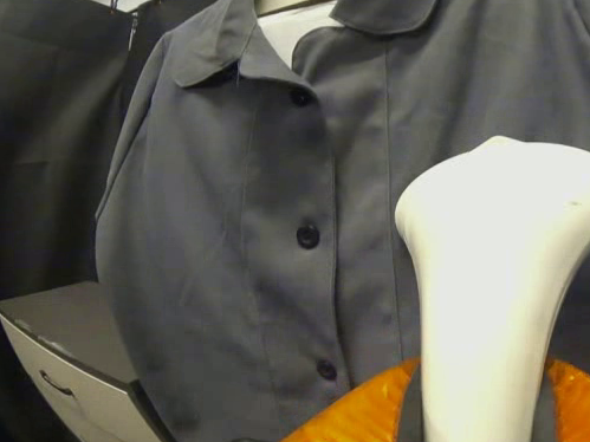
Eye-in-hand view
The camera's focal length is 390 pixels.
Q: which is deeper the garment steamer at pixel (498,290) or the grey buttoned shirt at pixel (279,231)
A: grey buttoned shirt
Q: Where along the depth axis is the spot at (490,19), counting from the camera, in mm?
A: 186
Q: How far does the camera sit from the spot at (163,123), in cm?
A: 31.4
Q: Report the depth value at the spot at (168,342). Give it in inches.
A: 11.7
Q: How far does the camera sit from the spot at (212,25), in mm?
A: 299
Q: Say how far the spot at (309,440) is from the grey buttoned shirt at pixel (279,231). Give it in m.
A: 0.165
